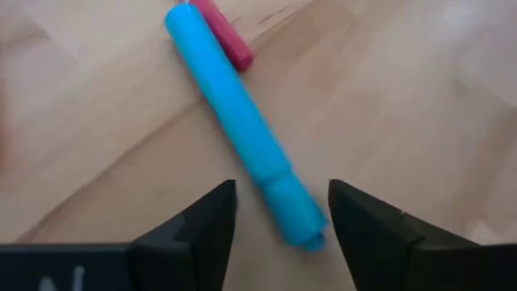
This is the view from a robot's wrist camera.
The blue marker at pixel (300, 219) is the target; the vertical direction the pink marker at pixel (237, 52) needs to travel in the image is down.
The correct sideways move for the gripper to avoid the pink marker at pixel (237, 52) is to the right.
